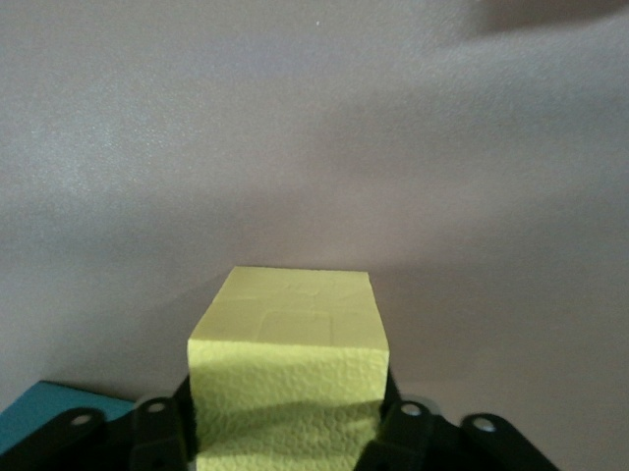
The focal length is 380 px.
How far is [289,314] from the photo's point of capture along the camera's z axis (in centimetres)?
13.2

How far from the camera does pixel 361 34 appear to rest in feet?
0.47

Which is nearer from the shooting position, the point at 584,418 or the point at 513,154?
the point at 513,154

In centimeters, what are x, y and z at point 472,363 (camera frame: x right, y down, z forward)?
(7.4, 6.0, 18.2)

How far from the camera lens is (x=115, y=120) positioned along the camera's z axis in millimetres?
156

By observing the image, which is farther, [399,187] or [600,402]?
[600,402]

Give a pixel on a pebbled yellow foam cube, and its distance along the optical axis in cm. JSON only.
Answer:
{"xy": [287, 377], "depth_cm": 11.7}

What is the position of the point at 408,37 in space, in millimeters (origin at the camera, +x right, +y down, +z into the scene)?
(35, -77, 144)

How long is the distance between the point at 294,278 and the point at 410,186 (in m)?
0.06

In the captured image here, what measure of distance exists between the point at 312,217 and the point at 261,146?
36mm

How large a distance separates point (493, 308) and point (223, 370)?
0.12m

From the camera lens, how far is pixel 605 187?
15.8cm

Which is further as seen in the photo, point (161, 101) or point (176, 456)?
point (161, 101)

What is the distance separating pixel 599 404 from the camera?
0.19 metres

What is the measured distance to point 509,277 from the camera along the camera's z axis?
170mm

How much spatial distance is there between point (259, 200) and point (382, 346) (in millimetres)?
81

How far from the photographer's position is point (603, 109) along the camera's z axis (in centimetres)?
15.0

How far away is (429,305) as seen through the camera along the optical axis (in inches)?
6.88
